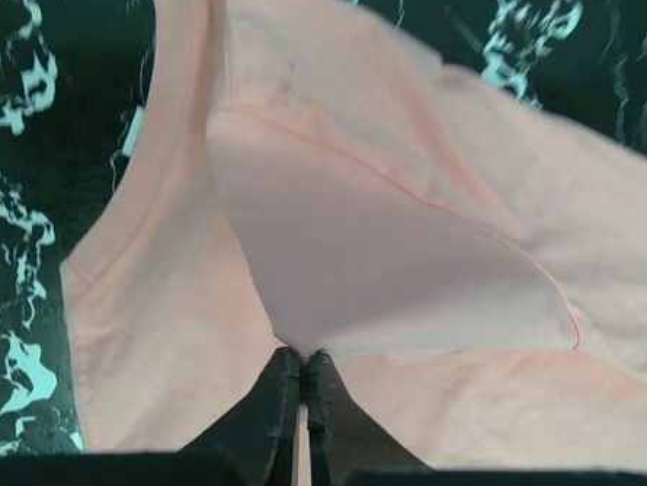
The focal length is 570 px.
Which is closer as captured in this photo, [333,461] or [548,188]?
[333,461]

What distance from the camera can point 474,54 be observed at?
32.7 cm

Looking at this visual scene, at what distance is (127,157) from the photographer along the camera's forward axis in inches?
11.60

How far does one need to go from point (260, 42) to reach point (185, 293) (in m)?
0.135

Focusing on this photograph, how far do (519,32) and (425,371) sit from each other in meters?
0.201

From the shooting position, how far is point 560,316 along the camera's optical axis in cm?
33.8

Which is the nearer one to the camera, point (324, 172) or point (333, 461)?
point (333, 461)

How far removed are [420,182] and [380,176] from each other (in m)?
0.023

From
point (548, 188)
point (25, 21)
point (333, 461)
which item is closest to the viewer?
point (333, 461)

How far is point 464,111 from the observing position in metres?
0.319

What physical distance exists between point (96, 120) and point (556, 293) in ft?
0.895

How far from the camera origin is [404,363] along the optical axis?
327 mm

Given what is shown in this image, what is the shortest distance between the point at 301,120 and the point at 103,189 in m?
0.109

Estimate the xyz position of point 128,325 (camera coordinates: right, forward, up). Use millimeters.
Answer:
(-104, 297, -44)

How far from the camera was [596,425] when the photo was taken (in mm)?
353

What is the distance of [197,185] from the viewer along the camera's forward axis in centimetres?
29.9

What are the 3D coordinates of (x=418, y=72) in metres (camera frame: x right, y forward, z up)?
(0.051, 0.315, 0.092)

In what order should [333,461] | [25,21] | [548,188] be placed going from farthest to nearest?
[548,188] → [25,21] → [333,461]

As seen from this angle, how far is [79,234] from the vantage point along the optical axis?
0.291 meters

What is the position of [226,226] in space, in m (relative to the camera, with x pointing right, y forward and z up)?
(-0.052, 0.303, 0.009)

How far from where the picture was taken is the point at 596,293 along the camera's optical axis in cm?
33.9

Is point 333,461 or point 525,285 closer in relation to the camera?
point 333,461

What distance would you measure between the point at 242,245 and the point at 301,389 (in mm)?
192
